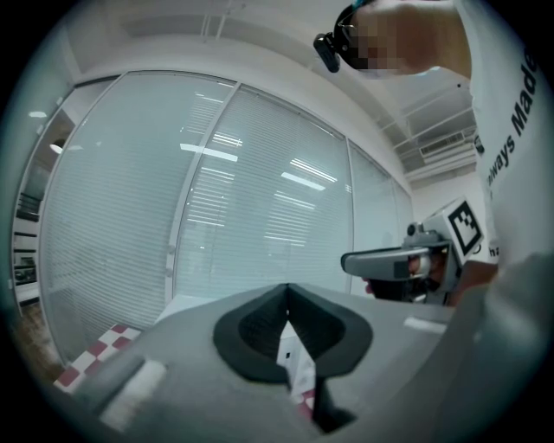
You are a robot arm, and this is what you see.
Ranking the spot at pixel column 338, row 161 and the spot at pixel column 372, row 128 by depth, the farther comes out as the spot at pixel column 372, row 128.
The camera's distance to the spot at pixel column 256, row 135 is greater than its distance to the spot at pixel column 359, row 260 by 61.0 centimeters.
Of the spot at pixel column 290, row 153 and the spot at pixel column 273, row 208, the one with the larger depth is the spot at pixel column 290, row 153.
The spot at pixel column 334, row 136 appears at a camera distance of 113.4 centimeters.
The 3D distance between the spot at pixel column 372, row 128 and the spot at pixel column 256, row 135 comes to 229.0 centimeters.
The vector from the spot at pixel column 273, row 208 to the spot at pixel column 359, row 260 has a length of 60.8 centimeters.
